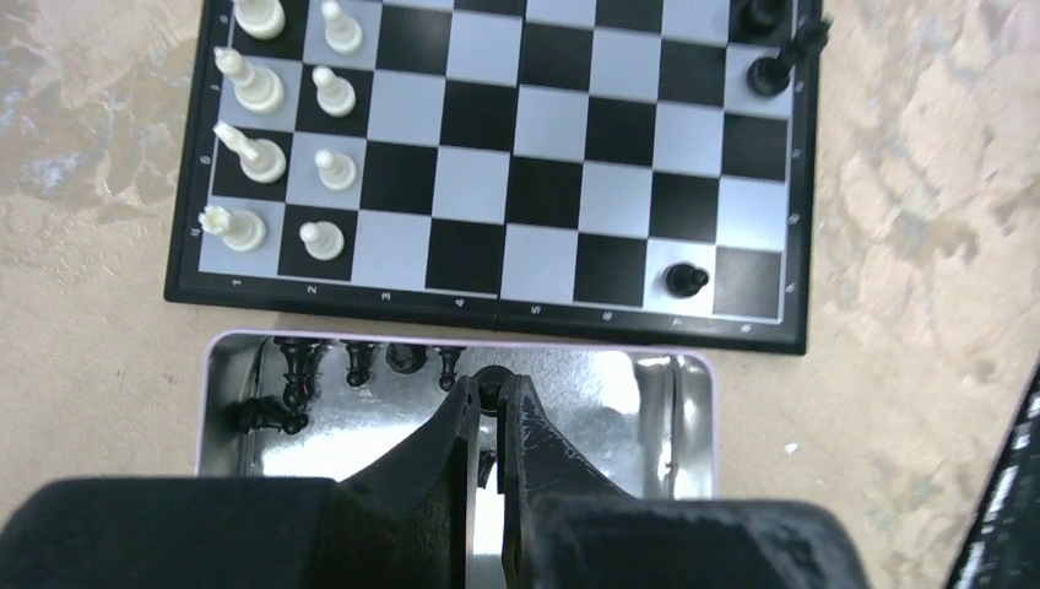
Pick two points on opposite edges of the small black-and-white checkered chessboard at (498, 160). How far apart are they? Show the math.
True size: about 27.9 cm
Edges: (186, 146), (811, 176)
Size in pixels = sqrt((811 - 186)^2 + (176 - 146)^2) = 626 px
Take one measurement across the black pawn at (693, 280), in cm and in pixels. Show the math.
True size: about 1.9 cm
Edges: (665, 280), (709, 280)
Size in pixels = 709 - 665 = 44 px
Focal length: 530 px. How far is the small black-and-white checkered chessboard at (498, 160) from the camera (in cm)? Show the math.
Depth = focal length * true size / size in pixels = 530 * 27.9 / 626 = 23.6 cm
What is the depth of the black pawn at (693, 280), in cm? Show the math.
Depth = focal length * true size / size in pixels = 530 * 1.9 / 44 = 22.9 cm
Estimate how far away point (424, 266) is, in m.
0.228
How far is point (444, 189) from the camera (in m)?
0.231
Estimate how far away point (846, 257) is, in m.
0.259
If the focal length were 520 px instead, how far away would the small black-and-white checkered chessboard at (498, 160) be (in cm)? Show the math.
Depth = focal length * true size / size in pixels = 520 * 27.9 / 626 = 23.2 cm
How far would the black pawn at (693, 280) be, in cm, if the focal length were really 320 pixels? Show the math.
Depth = focal length * true size / size in pixels = 320 * 1.9 / 44 = 13.8 cm
